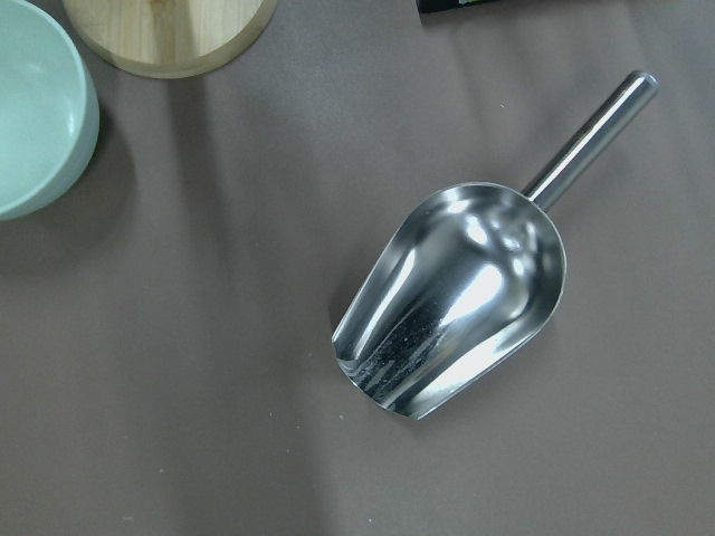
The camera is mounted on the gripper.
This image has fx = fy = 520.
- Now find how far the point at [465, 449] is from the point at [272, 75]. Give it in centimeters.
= 27.0
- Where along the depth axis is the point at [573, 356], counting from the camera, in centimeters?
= 31.9
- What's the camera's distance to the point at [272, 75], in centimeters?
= 34.3
